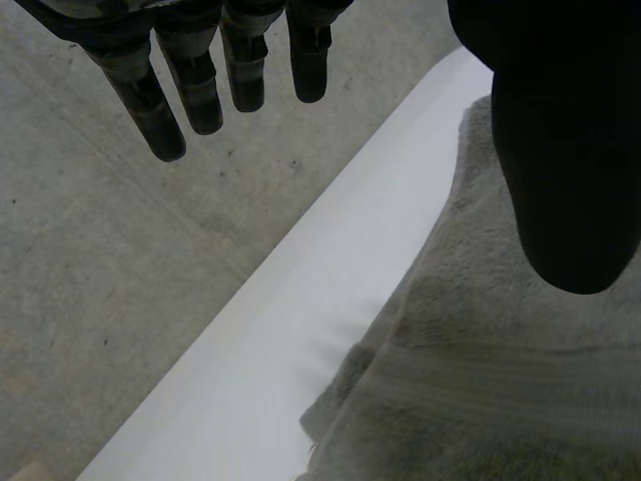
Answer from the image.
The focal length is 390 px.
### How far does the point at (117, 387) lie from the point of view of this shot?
about 22.7 in

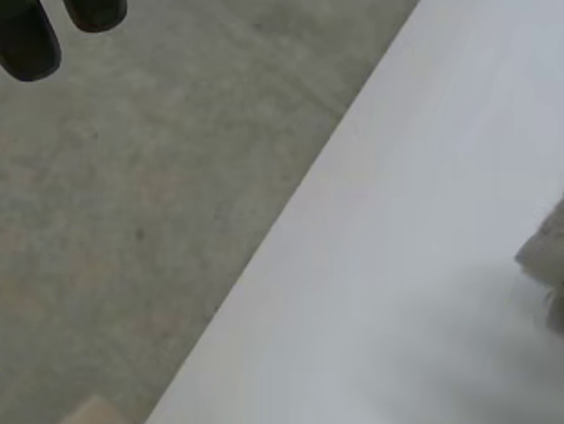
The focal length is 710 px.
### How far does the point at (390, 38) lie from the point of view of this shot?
about 27.7 in

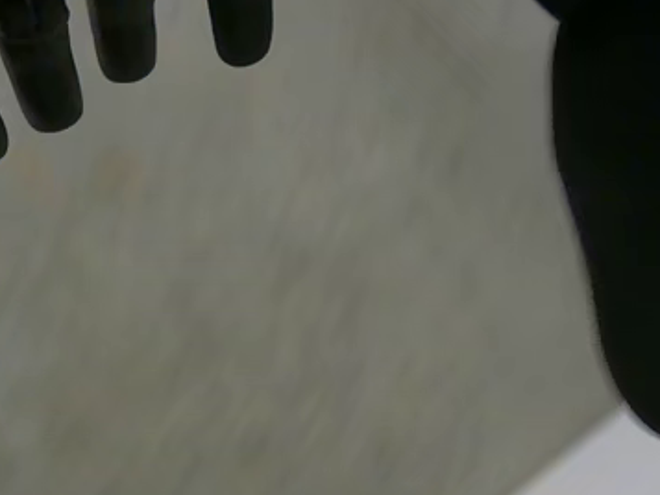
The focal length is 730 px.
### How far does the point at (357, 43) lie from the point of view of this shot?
about 24.3 in

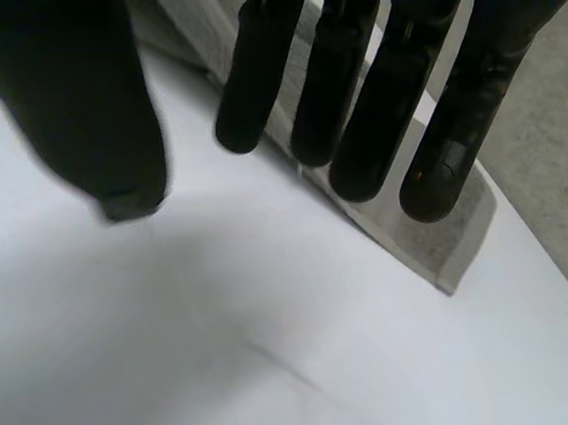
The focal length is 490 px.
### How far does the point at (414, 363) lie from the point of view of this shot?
about 11.5 in

